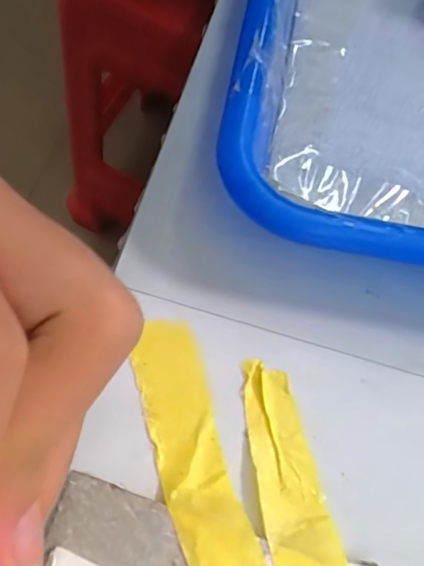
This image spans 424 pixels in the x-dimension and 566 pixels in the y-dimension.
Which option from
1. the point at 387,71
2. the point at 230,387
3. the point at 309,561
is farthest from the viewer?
the point at 387,71

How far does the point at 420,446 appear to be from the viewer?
0.497 feet

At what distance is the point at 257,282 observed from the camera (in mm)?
157

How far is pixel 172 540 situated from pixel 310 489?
0.043 meters

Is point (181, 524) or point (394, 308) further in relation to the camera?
point (394, 308)

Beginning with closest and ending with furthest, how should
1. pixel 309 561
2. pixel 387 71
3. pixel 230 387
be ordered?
1. pixel 309 561
2. pixel 230 387
3. pixel 387 71

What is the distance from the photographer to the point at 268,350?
157mm

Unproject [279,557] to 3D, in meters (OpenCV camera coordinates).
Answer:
(0.018, 0.076, 0.128)

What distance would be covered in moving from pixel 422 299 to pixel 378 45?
102 mm

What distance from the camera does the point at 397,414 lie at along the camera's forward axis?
154 mm

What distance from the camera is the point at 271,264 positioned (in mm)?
153

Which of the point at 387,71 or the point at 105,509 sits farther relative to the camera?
the point at 387,71

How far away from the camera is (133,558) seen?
0.125 metres

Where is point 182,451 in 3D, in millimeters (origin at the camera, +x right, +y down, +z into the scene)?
(-9, 51, 140)

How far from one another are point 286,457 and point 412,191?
9.9 cm

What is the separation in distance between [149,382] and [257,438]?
37 millimetres

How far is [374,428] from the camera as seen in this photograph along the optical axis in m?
0.153

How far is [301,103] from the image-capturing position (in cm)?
18.5

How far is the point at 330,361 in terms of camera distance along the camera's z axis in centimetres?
15.7

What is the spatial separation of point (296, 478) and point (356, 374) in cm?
3.9

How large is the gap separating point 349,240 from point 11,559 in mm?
117

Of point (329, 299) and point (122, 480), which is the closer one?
point (122, 480)

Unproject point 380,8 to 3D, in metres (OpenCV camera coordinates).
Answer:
(0.066, -0.107, 0.207)
